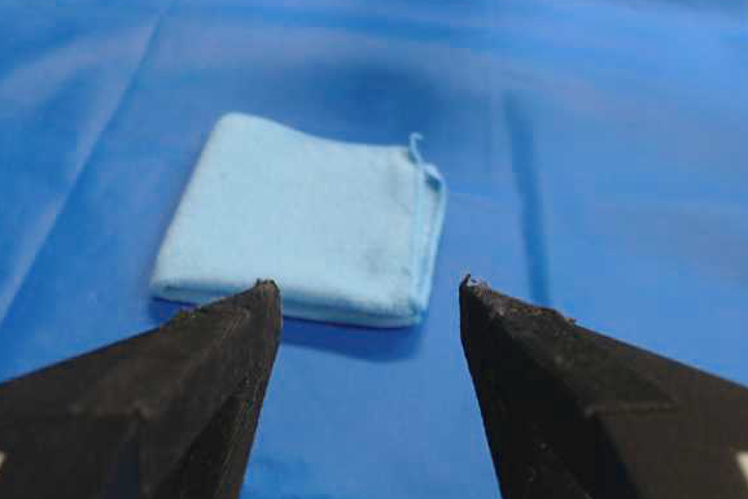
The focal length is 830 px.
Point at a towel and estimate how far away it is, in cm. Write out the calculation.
Location: (302, 219)
Endpoints: (177, 205), (440, 236)
Apparent size = √((440 - 177)² + (236 - 205)²) = 265 px
Physical size ≈ 15.6 cm
Distance from the camera = focal length · physical size / apparent size = 830 · 15.6 / 265 = 48.9 cm
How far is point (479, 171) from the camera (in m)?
0.56
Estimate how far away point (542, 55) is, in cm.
67.5
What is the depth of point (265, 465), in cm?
38.4
